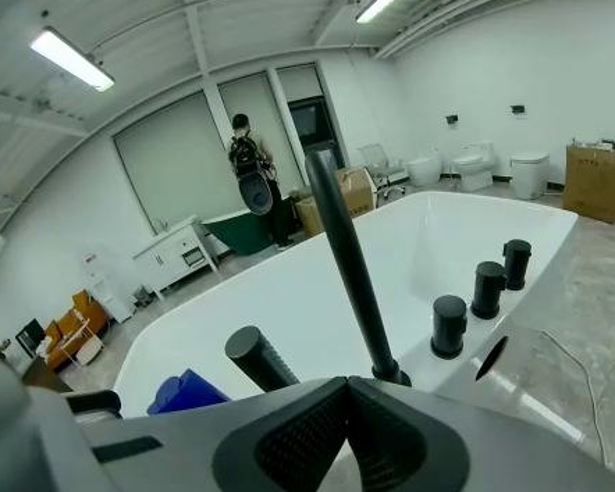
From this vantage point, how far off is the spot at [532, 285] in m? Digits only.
0.24

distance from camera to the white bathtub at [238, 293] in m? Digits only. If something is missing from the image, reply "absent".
0.79

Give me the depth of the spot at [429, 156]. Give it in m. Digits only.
3.13

